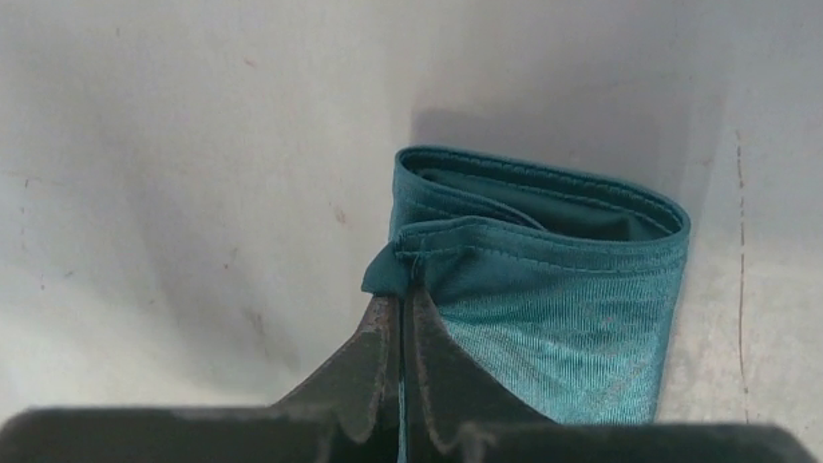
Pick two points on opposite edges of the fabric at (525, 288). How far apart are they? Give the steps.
Actual span ≈ 7.4 cm
Endpoints: (375, 258), (671, 317)
Span in pixels = √((671 - 375)² + (317 - 258)²) = 302 px
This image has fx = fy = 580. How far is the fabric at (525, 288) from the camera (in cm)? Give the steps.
Distance = focal length · actual span / span in pixels = 580 · 7.4 / 302 = 14.2 cm
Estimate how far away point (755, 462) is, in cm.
3.2
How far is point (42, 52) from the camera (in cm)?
22.1
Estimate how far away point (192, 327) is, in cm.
25.1
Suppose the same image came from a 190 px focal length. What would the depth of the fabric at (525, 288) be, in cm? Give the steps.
Distance = focal length · actual span / span in pixels = 190 · 7.4 / 302 = 4.7 cm
